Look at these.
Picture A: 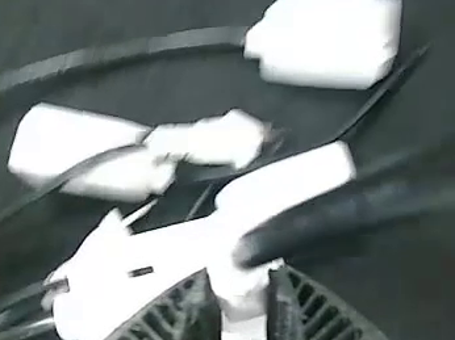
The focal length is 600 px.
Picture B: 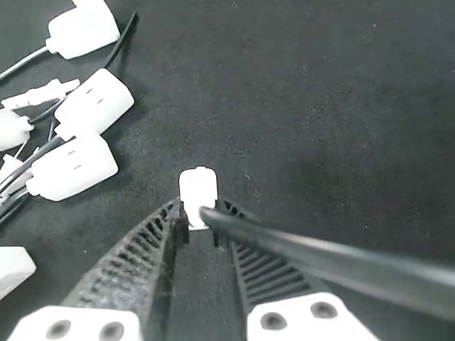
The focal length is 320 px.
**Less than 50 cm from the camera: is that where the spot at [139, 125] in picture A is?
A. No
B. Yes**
B

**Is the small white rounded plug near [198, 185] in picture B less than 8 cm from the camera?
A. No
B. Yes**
A

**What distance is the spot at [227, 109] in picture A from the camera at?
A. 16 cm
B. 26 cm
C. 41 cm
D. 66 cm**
B

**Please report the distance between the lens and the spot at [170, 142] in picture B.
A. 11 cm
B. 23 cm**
B

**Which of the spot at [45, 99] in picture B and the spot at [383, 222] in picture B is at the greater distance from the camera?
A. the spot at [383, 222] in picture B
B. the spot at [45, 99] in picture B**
B

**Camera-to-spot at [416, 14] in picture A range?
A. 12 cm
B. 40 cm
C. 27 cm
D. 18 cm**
C

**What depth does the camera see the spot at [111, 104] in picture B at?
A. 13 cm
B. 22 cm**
B

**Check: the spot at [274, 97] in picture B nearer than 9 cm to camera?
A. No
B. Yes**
A

